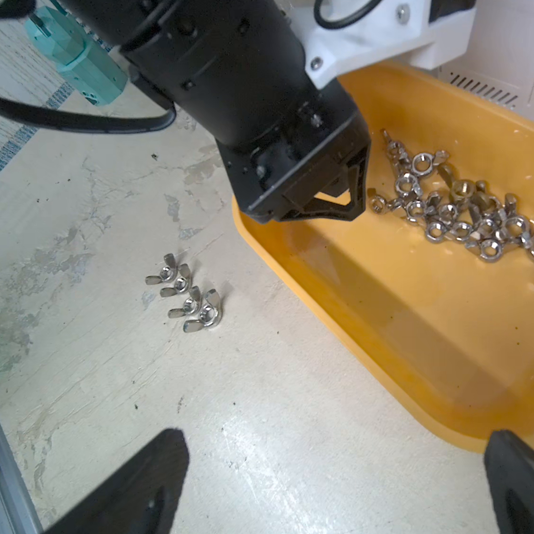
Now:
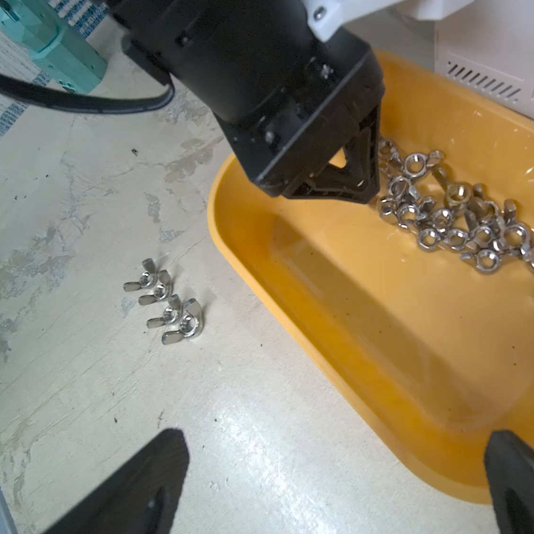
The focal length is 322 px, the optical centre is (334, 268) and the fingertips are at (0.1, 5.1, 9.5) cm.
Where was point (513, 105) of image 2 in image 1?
[511, 110]
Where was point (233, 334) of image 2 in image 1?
[251, 323]
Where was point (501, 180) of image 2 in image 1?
[501, 176]
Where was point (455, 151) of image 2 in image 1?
[459, 150]
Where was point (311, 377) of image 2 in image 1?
[326, 360]
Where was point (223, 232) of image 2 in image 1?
[249, 228]
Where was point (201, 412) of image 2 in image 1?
[219, 396]
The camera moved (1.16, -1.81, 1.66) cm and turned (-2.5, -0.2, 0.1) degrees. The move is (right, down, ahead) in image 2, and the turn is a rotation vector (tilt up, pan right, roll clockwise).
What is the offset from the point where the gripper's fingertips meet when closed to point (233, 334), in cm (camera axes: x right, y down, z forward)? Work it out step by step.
Match in image 1: (251, 323)
Lens distortion: small
Corrected for the turn = (251, 323) rotated by (2.5, 0.2, -0.1) degrees = (253, 309)
Shift in y = 309 − 334 = -25 px
Pixels from centre = 309 − 268 = 41 px
Depth = (focal length × move down − pixels from centre × move ahead) ÷ shift = (322 × (-1.81) − 41 × 1.66) ÷ (-25) = (-582.82 − 68.06) ÷ (-25) = -650.88 ÷ (-25) = 26.0 cm
Right of the camera ≈ -8.2 cm
Down from the camera ≈ 5.0 cm
Offset = (right, down, depth) − fingertips = (-8.2, 5.0, 26.0) − (0.1, 5.1, 9.5) = (-8.3, -0.1, 16.5) cm
Between the fingers? no
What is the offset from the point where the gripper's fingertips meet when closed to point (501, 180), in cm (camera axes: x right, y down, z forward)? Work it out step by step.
Match in image 1: (501, 176)
Lens distortion: small
Corrected for the turn = (501, 176) rotated by (2.5, 0.2, -0.1) degrees = (505, 160)
Shift in y = 160 − 180 = -20 px
Pixels from centre = 160 − 268 = -108 px
Depth = (focal length × move down − pixels from centre × move ahead) ÷ shift = (322 × (-1.81) − (-108) × 1.66) ÷ (-20) = (-582.82 − (-179.28)) ÷ (-20) = -403.54 ÷ (-20) = 20.2 cm
Right of the camera ≈ 10.5 cm
Down from the camera ≈ -5.2 cm
Offset = (right, down, depth) − fingertips = (10.5, -5.2, 20.2) − (0.1, 5.1, 9.5) = (10.4, -10.3, 10.7) cm
Between the fingers? no
